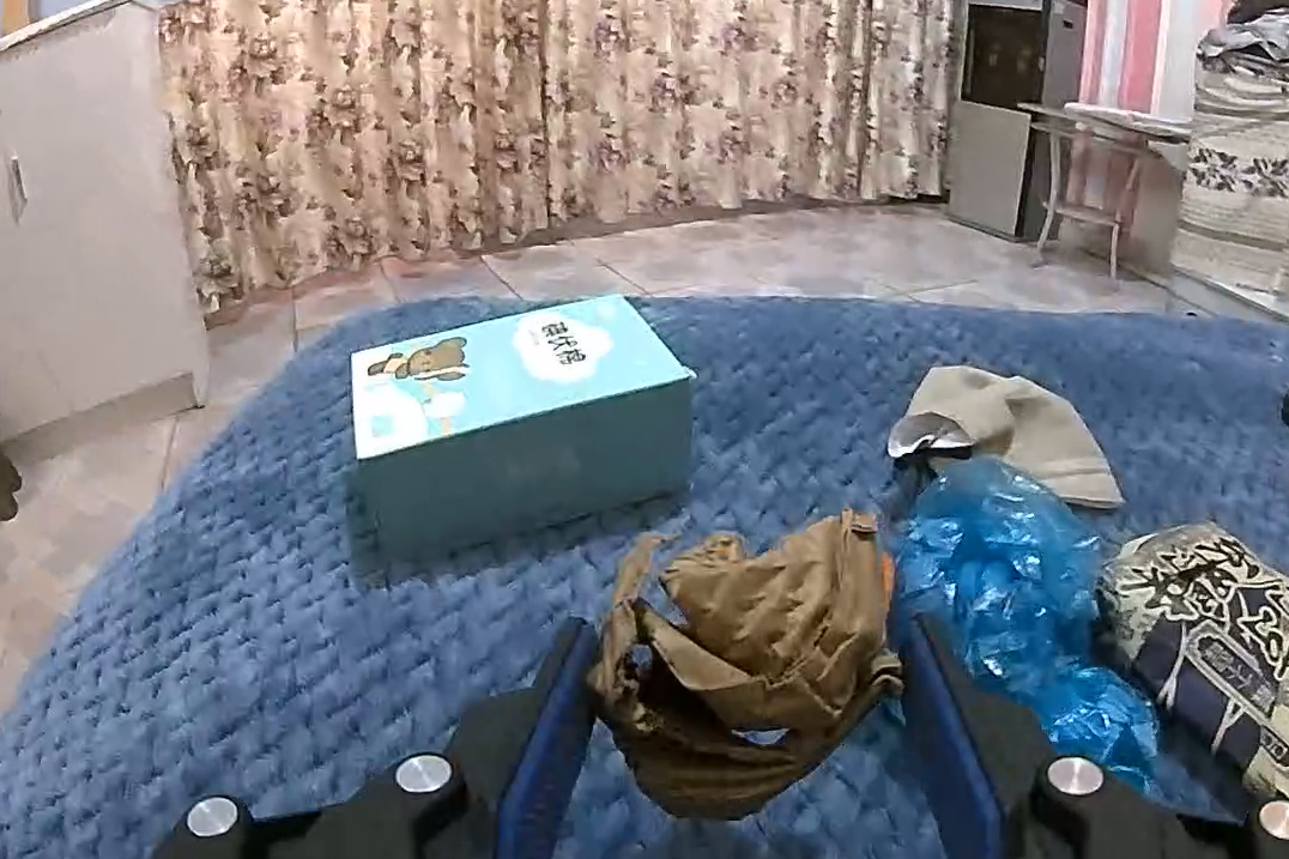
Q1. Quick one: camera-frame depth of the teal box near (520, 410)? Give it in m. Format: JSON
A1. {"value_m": 0.22}

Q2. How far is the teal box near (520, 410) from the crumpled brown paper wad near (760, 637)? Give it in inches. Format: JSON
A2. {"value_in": 5}

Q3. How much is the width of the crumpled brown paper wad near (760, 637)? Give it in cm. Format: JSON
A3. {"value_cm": 4}

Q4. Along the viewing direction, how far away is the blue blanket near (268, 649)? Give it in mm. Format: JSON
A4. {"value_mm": 179}

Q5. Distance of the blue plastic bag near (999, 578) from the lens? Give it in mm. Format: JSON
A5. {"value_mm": 172}

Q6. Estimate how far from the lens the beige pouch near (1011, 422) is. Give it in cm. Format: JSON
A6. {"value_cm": 26}

